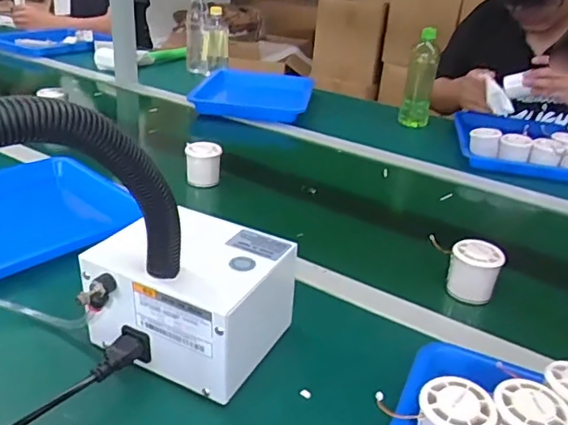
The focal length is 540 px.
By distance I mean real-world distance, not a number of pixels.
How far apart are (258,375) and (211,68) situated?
1.119m

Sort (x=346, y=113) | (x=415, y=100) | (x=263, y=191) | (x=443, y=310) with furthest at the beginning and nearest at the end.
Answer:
1. (x=346, y=113)
2. (x=415, y=100)
3. (x=263, y=191)
4. (x=443, y=310)

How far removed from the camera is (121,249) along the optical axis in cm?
48.3

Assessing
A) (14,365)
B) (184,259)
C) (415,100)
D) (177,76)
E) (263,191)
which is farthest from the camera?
(177,76)

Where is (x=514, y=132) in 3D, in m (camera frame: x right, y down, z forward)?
(0.436, -0.151, 1.031)

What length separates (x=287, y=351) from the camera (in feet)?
1.779

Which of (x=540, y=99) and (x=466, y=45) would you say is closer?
(x=540, y=99)

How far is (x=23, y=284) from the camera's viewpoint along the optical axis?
1.921 ft

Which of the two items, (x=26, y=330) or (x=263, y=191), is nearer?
(x=26, y=330)

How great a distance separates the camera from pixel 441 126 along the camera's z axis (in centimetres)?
120.5

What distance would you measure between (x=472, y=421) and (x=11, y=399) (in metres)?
0.437

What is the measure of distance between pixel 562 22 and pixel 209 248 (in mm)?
876

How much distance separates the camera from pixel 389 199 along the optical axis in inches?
40.96

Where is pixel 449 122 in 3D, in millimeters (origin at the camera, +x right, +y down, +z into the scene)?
(372, -204, 1227)

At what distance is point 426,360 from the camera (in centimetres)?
49.8

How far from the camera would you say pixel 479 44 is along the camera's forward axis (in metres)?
1.386

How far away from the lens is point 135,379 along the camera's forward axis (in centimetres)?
49.7

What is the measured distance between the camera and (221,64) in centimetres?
148.3

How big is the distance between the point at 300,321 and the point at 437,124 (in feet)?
2.586

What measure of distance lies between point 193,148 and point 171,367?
450 mm

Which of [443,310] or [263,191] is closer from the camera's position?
[443,310]

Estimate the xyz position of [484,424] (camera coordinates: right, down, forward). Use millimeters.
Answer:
(149, 158, 406)

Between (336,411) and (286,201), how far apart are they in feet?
1.287
